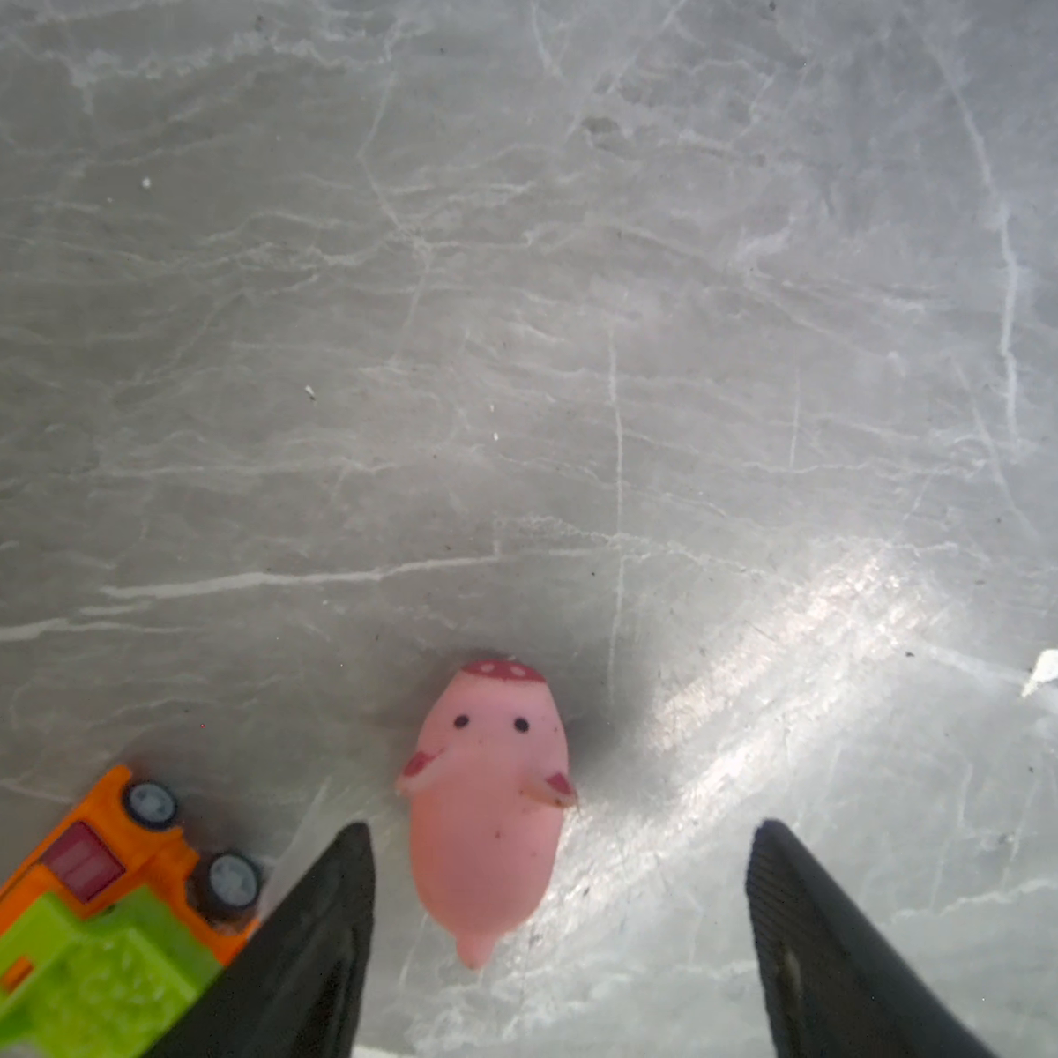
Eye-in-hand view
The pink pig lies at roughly eleven centimetres from the camera.
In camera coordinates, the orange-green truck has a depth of ten centimetres.
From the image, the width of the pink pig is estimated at three centimetres.
